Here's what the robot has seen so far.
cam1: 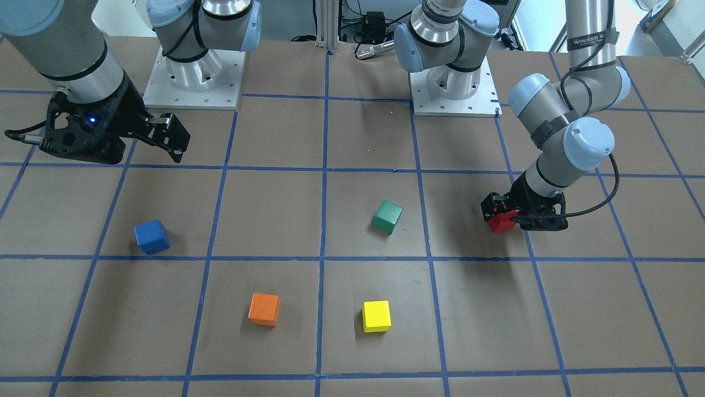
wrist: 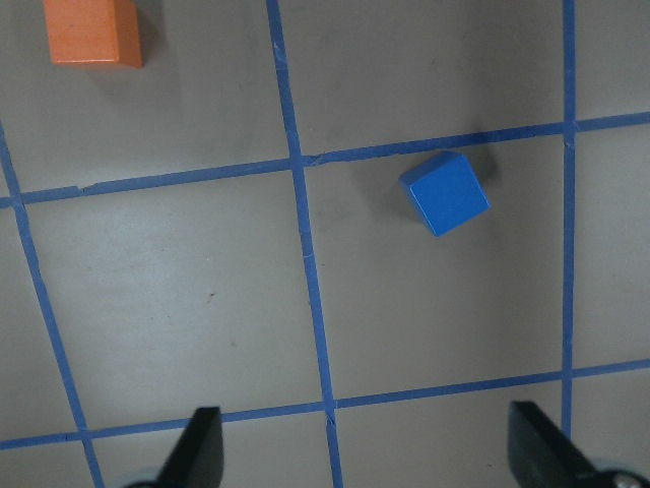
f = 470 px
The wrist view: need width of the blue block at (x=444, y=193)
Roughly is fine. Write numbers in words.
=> five centimetres
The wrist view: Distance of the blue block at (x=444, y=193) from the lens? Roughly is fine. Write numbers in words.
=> thirty-seven centimetres
